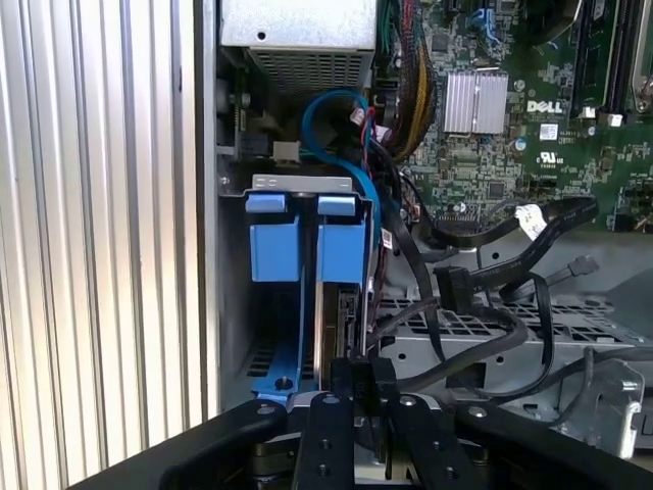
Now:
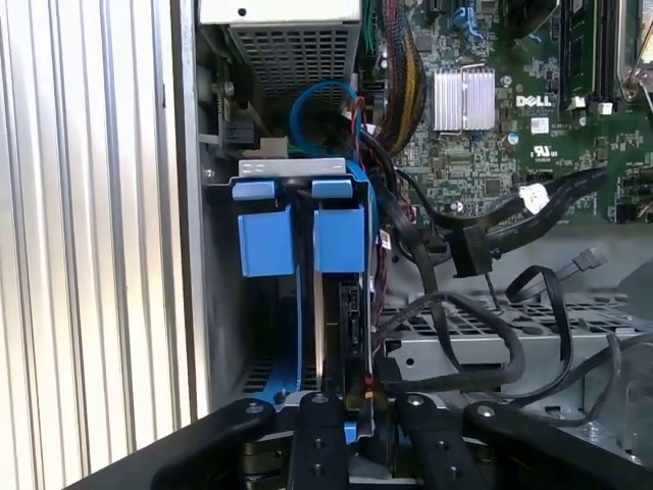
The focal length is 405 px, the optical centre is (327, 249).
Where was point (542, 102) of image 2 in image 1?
[553, 108]
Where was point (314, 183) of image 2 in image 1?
[321, 200]
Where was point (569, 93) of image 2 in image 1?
[581, 102]
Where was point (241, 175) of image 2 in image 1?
[254, 188]
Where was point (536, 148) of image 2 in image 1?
[542, 154]
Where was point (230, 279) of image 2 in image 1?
[239, 271]
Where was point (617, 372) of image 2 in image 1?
[588, 383]
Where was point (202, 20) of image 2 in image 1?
[223, 42]
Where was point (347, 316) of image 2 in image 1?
[344, 321]
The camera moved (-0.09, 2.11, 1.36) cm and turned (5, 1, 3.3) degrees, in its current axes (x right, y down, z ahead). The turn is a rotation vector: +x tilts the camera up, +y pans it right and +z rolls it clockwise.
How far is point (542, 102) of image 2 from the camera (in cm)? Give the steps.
Match in image 1: (553, 108)
Lens distortion: small
With the camera's turn undone = (553, 108) rotated by (-5, -1, -3.3) degrees = (531, 136)
Disparity in y = 136 − 102 = 34 px
Pixels from centre = 136 − 249 = -113 px
Depth = (focal length × move down − pixels from centre × move ahead) / disparity = (405 × 2.11 − (-113) × 1.36) / 34 = (854.55 − (-153.68)) / 34 = 1008.23 / 34 = 29.7 cm
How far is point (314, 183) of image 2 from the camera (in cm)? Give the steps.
Match in image 1: (321, 200)
Lens distortion: small
With the camera's turn undone = (321, 200) rotated by (-5, -1, -3.3) degrees = (312, 236)
Disparity in y = 236 − 183 = 53 px
Pixels from centre = 236 − 249 = -13 px
Depth = (focal length × move down − pixels from centre × move ahead) / disparity = (405 × 2.11 − (-13) × 1.36) / 53 = (854.55 − (-17.68)) / 53 = 872.23 / 53 = 16.5 cm
